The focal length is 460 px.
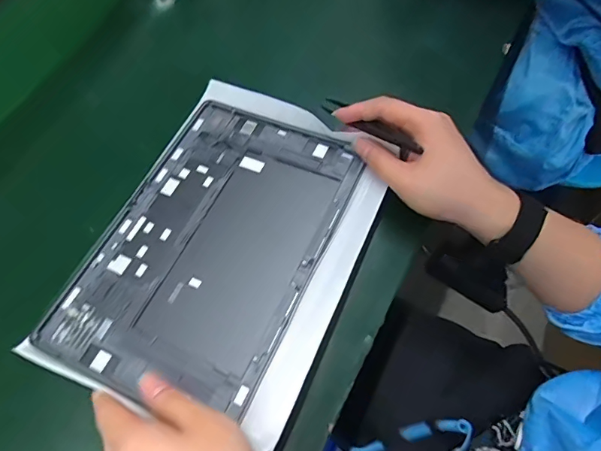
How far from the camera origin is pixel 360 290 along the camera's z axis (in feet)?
1.236

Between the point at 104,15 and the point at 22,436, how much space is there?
0.450 meters

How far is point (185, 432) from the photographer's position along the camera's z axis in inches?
10.34

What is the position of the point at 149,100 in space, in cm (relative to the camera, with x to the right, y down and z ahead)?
(-19.0, -15.7, 58.4)

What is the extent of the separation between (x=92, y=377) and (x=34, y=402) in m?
0.071

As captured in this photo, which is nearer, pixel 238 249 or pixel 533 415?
pixel 533 415

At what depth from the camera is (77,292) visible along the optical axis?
35.6 centimetres

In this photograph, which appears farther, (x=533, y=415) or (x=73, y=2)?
(x=73, y=2)

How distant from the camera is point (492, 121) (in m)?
0.683

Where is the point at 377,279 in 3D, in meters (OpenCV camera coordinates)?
(0.064, 0.045, 0.377)

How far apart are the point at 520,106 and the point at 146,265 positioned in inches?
21.68

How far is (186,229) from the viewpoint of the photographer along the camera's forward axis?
0.377 metres

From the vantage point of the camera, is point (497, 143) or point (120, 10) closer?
point (120, 10)

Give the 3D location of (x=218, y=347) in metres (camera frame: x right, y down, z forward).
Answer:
(-0.058, 0.087, 0.328)

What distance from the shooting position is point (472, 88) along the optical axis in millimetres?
773

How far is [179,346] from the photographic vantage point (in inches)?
13.01

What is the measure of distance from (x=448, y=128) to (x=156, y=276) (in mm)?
254

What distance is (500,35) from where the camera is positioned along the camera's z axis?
0.638m

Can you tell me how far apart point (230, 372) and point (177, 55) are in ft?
1.291

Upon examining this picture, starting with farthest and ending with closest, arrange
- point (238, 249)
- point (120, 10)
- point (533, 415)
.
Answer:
point (120, 10)
point (238, 249)
point (533, 415)

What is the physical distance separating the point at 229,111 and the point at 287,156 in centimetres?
7.8

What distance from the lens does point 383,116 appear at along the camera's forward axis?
36.0 cm

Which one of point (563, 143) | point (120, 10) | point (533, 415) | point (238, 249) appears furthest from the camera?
point (563, 143)
